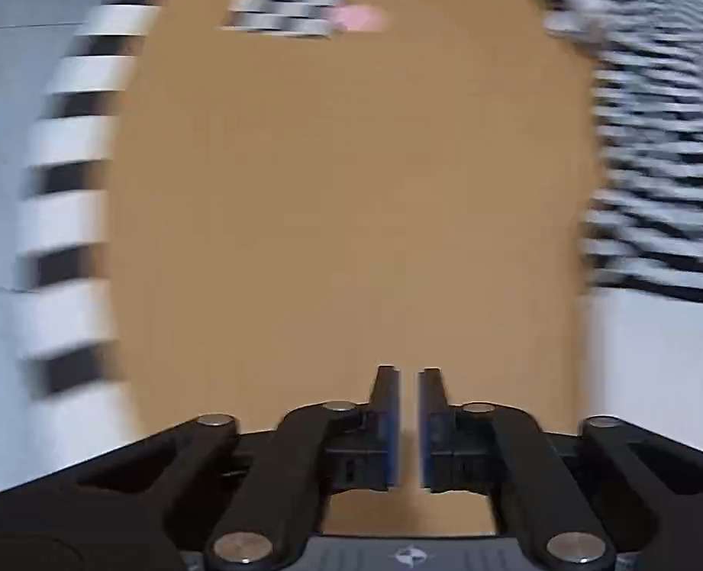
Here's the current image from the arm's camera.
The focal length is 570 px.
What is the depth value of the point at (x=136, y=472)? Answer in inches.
3.4 in

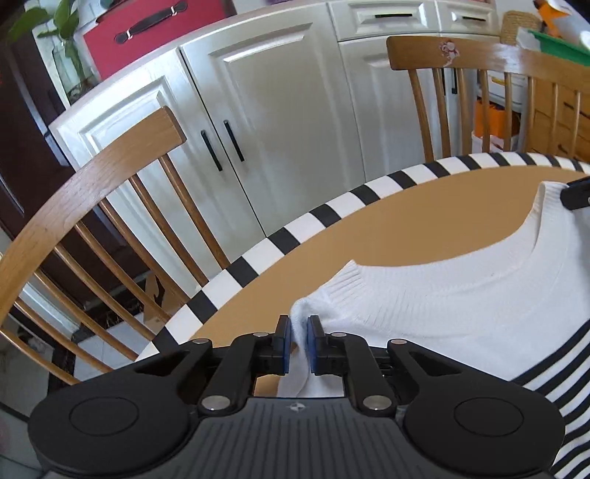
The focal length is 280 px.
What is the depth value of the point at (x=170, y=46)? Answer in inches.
19.7 in

